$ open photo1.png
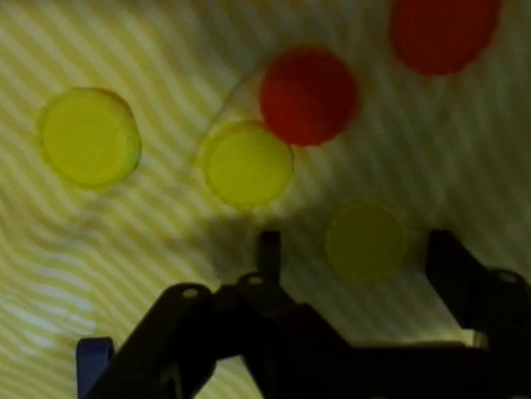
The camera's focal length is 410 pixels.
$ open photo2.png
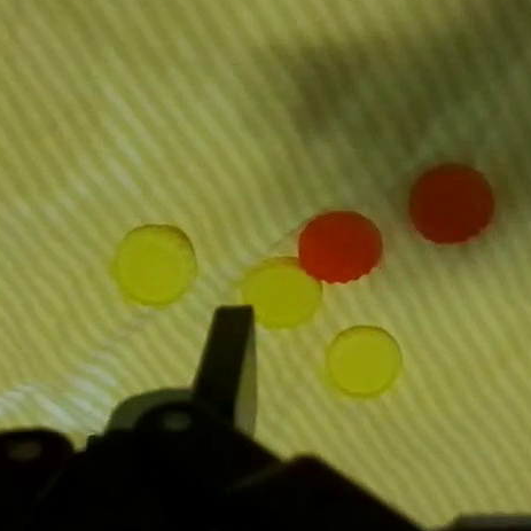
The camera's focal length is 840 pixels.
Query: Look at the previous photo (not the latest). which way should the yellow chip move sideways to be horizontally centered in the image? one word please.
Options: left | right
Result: right
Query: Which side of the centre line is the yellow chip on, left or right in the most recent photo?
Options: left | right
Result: left
